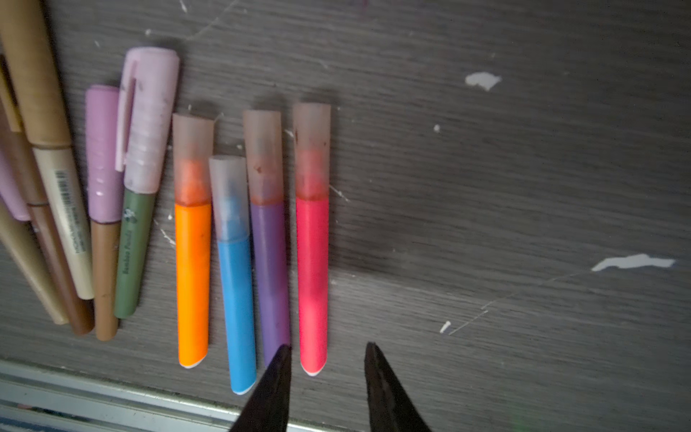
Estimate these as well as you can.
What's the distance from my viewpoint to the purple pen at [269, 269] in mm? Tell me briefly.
The purple pen at [269, 269] sits about 117 mm away.
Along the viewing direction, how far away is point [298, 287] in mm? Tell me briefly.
Close to 123 mm.
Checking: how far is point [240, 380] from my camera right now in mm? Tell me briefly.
142 mm from the camera.
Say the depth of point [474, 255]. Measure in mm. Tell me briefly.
119 mm.
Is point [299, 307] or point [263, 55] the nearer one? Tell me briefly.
That's point [263, 55].
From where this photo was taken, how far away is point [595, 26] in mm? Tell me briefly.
That's 87 mm.
